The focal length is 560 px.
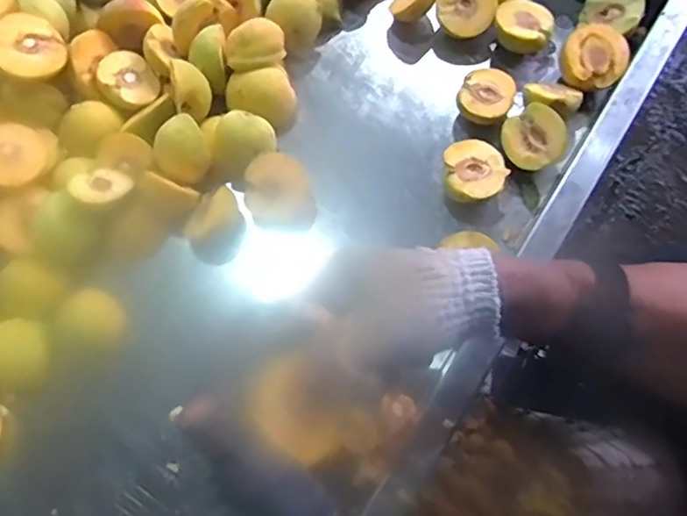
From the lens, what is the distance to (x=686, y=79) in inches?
41.11

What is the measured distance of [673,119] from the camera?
1.016 meters

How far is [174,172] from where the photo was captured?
512mm

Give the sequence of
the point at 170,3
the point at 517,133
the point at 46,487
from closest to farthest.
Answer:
1. the point at 46,487
2. the point at 517,133
3. the point at 170,3

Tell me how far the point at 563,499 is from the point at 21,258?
731 millimetres

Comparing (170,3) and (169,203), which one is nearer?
(169,203)

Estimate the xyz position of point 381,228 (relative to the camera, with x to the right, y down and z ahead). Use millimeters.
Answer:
(35, -27, 520)

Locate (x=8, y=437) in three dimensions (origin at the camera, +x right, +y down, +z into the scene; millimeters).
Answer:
(-280, 149, 468)

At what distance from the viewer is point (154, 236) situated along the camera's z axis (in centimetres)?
51.3

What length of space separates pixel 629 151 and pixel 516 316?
812mm

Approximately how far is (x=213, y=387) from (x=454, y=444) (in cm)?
44.4

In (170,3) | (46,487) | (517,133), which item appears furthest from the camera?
(170,3)

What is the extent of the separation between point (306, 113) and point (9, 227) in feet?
0.980

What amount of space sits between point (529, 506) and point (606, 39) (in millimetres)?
598

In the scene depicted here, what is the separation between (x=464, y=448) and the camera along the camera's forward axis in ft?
2.621

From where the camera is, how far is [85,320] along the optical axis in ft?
1.644

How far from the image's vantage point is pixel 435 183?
535 mm

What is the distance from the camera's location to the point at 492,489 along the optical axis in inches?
30.63

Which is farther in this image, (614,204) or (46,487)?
(614,204)

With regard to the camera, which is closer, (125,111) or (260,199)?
(260,199)

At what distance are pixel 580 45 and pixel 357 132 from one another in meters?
0.229

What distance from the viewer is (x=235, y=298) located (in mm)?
509

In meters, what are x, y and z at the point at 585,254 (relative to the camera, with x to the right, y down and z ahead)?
(0.392, -0.005, 0.906)
